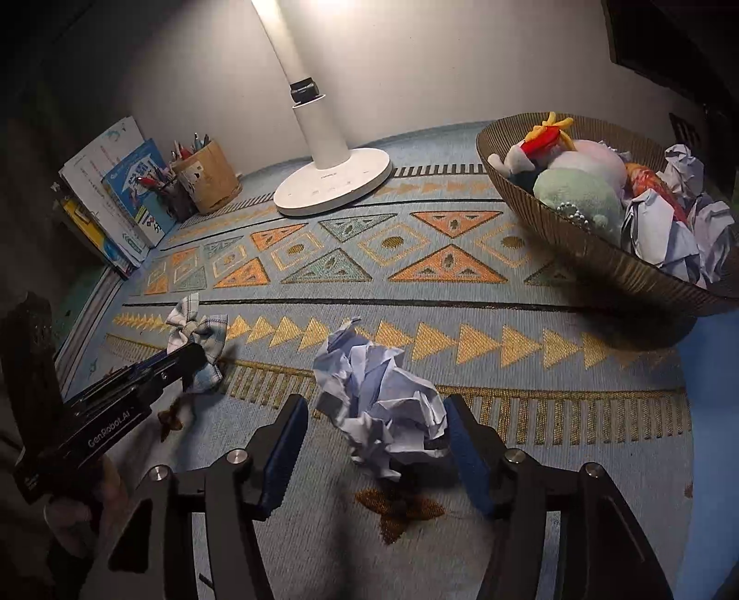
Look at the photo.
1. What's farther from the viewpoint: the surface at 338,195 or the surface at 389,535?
the surface at 338,195
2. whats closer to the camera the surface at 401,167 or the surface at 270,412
the surface at 270,412
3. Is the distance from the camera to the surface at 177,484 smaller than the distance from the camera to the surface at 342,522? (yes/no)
yes
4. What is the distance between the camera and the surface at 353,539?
11.6cm
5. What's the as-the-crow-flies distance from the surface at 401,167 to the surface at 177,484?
36.7cm
